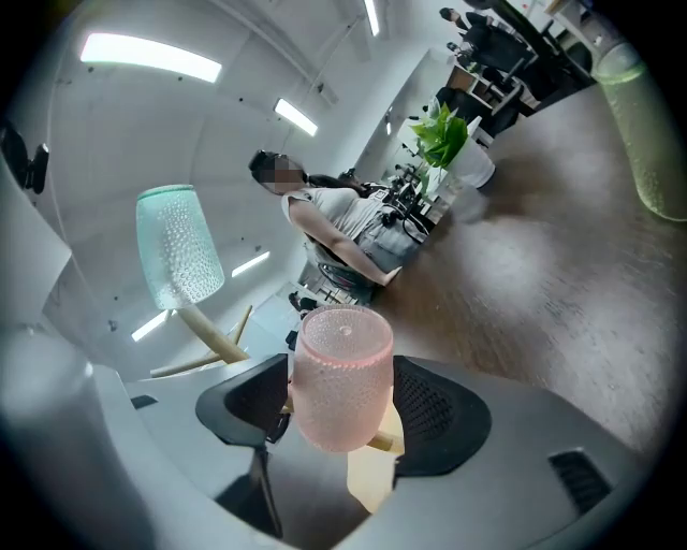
What's the distance from my viewpoint to the surface at [271, 314]? In m, please.
=> 4.00
Can you estimate how far the surface at [292, 321] is from the surface at [266, 344]? In m, please.
=> 0.94
The surface at [287, 149] — depth? In m, please.
=> 3.06
please estimate depth for the surface at [402, 370]
In m, please.
=> 0.07
How far is the surface at [271, 314] from the surface at [287, 149]? In m, please.
=> 4.05
What's the camera's distance to the surface at [292, 321]? In m, please.
=> 4.15
